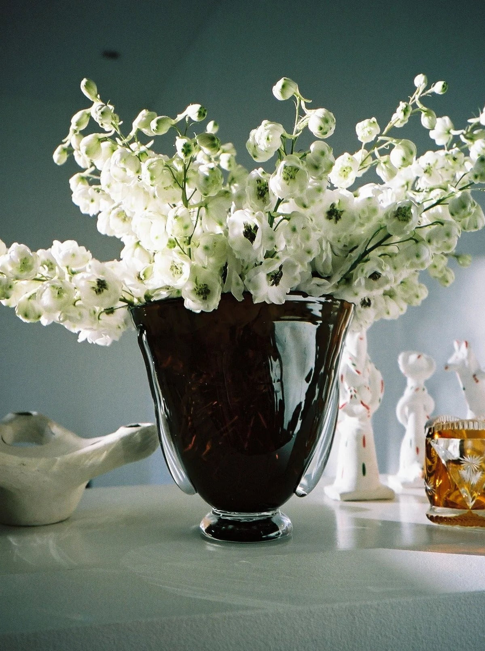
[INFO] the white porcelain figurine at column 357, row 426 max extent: 211 millimeters
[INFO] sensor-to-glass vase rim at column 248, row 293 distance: 920 millimeters
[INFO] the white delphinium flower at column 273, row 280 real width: 50 millimeters
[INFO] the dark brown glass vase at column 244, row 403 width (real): 241 millimeters
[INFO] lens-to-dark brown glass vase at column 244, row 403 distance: 932 millimeters
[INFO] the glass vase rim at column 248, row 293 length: 219 millimeters
